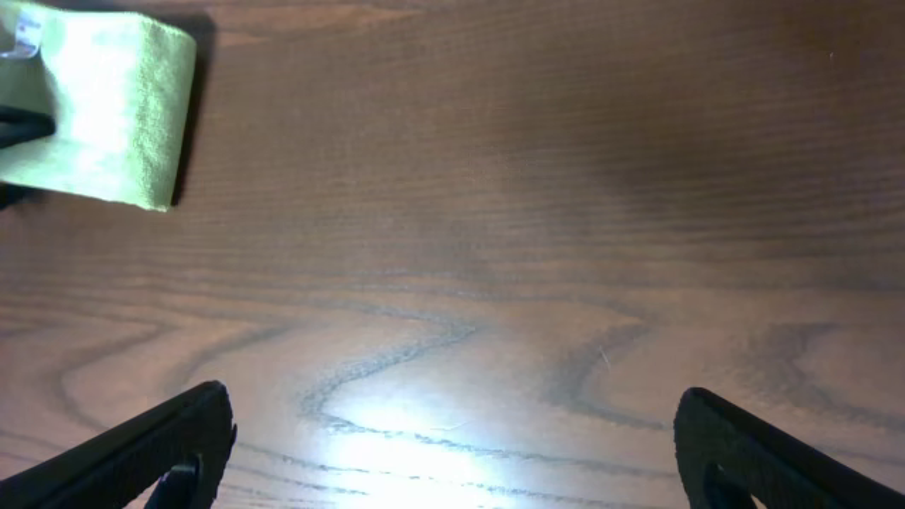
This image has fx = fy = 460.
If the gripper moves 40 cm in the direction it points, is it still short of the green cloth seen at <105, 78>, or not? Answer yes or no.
no
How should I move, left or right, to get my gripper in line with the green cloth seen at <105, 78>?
left
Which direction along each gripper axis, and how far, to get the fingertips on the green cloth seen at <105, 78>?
20.6 cm to the left, 5.3 cm up, 21.6 cm forward
